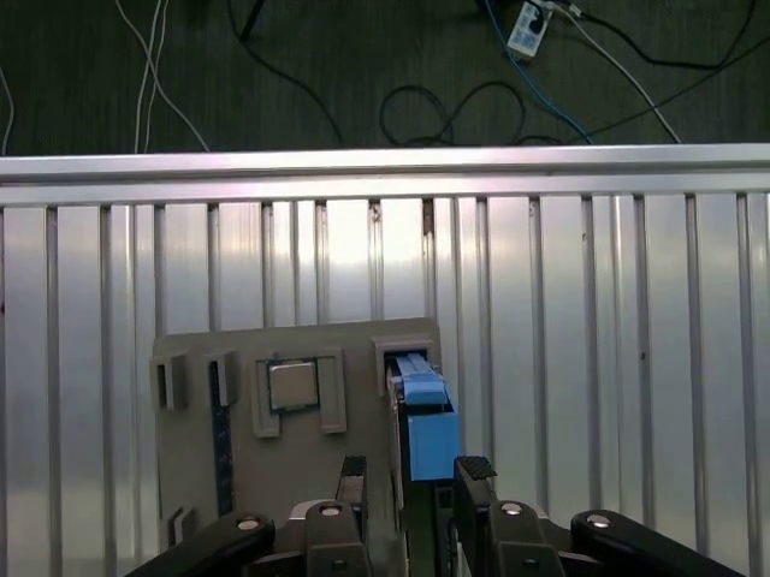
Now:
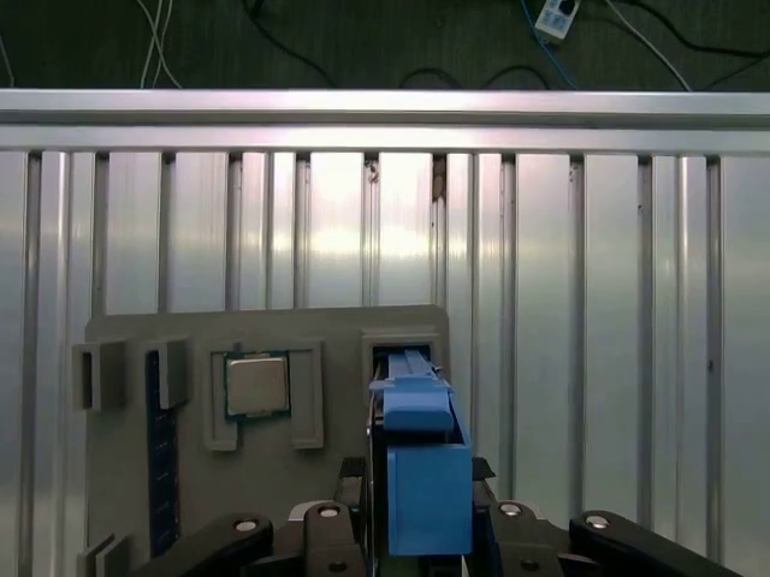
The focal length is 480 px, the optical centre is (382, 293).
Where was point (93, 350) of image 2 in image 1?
[165, 363]
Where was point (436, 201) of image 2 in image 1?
[426, 235]
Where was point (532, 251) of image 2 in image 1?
[502, 273]
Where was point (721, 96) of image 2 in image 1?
[642, 149]
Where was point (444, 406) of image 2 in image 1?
[442, 390]
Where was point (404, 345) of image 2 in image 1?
[407, 350]
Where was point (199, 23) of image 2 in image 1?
[191, 47]
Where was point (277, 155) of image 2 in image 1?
[300, 203]
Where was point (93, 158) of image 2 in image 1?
[152, 209]
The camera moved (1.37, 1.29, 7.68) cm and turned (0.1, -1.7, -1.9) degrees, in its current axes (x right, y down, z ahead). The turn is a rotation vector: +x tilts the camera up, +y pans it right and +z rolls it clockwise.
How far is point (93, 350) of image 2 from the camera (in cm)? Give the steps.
Same point in image 1: (165, 363)
Lens distortion: small
With the camera's turn undone = (165, 363) rotated by (-0.1, 1.7, 1.9) degrees = (180, 356)
Disparity in x = 180 - 93 = 87 px
Pixels from centre = 180 - 382 = -202 px
Depth = (focal length * move right - pixels from centre * move ahead) / disparity = (480 * 1.37 - (-202) * 7.68) / 87 = (657.6 - (-1551.36)) / 87 = 2208.96 / 87 = 25.4 cm
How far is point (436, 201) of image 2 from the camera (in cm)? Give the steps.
Same point in image 1: (426, 235)
Lens distortion: small
With the camera's turn undone = (426, 235) rotated by (-0.1, 1.7, 1.9) degrees = (442, 237)
Disparity in y = 237 - 201 = 36 px
Pixels from centre = 237 - 293 = -56 px
Depth = (focal length * move down - pixels from centre * move ahead) / disparity = (480 * 1.29 - (-56) * 7.68) / 36 = (619.2 - (-430.08)) / 36 = 1049.28 / 36 = 29.1 cm
